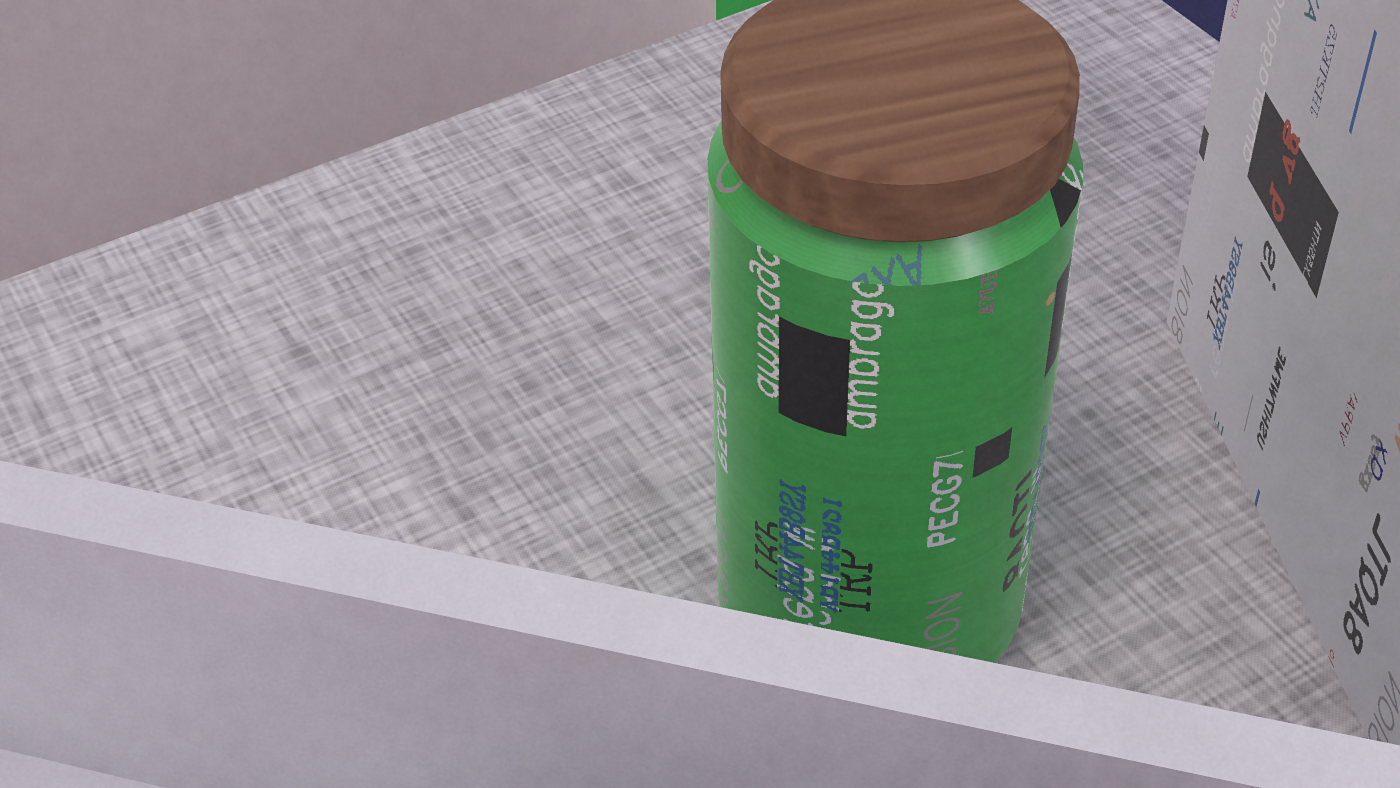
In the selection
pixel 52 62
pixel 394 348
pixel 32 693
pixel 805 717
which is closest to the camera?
pixel 805 717

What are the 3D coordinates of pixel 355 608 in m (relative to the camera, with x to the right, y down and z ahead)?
(-0.056, 0.035, 0.328)

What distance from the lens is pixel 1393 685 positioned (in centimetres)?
37.7

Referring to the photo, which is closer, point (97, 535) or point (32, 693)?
point (97, 535)

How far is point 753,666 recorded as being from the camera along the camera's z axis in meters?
0.314

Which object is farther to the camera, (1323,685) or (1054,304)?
(1323,685)

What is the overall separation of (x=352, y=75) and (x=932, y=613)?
1.523ft

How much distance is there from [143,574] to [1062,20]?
12.86 inches

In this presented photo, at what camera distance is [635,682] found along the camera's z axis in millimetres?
321

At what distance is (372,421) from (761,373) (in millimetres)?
144

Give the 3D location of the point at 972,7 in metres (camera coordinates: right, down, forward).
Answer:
(0.045, -0.064, 0.334)

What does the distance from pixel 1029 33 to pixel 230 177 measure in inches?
19.72

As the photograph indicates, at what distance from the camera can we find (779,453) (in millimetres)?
353

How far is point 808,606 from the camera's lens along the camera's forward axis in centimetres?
37.7

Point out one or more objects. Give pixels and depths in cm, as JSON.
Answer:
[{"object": "jar", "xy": [888, 311], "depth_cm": 32.0}]

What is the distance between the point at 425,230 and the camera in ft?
1.662

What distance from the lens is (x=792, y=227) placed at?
1.053ft

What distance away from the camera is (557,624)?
321mm
